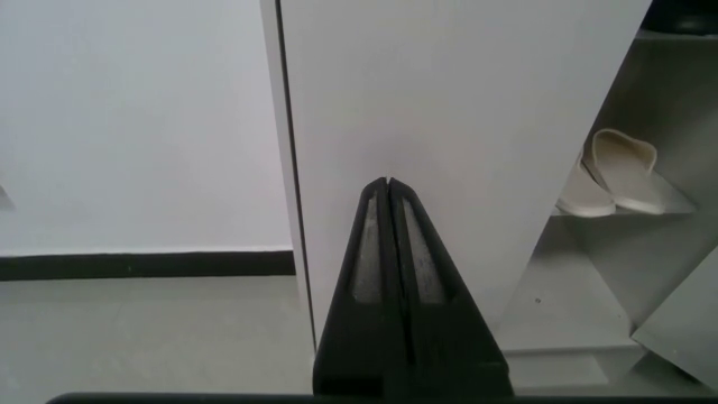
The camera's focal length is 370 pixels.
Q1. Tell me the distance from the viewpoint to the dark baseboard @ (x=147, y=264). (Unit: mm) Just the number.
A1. 653

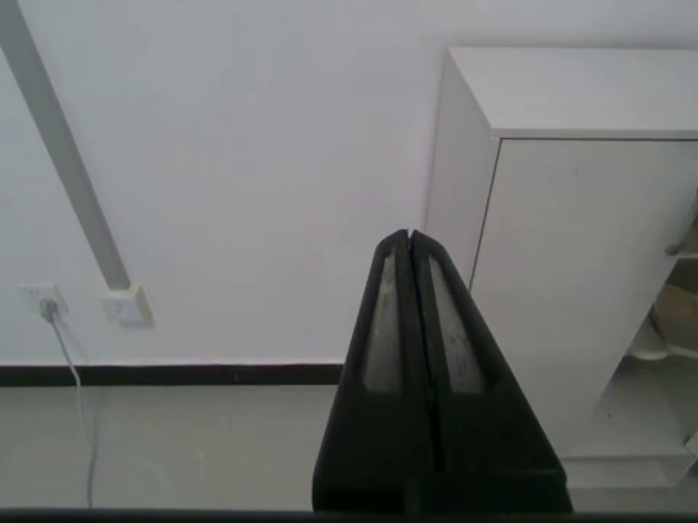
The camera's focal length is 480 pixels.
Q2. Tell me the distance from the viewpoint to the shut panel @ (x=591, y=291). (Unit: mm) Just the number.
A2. 493

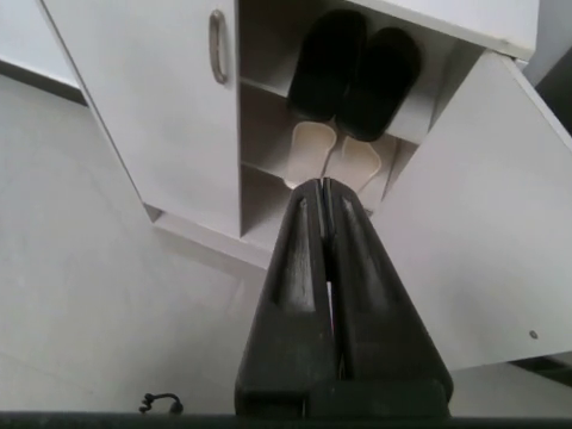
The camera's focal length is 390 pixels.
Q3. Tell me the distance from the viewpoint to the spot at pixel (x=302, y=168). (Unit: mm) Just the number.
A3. 700

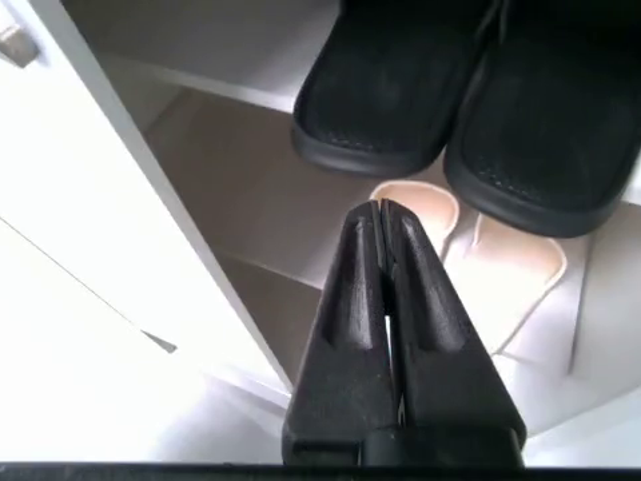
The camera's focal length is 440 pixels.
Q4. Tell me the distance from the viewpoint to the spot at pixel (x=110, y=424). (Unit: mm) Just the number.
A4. 688

